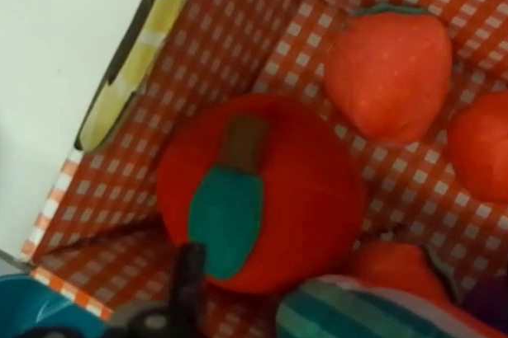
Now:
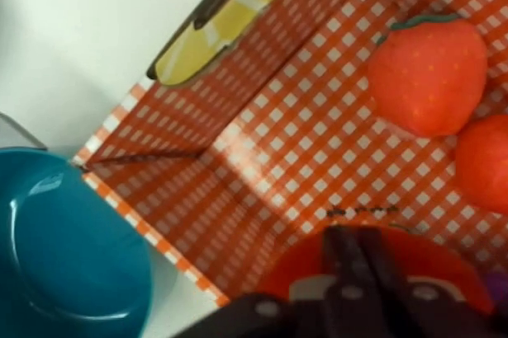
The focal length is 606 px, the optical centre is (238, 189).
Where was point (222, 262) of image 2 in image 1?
out of view
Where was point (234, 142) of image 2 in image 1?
hidden
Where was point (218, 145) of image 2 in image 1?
hidden
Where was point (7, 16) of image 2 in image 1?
out of view
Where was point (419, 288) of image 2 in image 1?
on the gripper
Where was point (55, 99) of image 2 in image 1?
hidden
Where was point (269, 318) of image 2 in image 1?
on the gripper
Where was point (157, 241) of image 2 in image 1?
out of view
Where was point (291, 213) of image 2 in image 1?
hidden
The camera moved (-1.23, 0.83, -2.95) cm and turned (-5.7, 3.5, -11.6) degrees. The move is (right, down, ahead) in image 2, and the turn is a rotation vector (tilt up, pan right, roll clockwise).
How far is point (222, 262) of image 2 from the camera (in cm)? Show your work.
In image 1: out of view, so can't triangulate
Depth ≈ 25.5 cm
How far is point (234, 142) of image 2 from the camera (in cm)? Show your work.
In image 1: hidden, so can't triangulate
Depth ≈ 32.2 cm
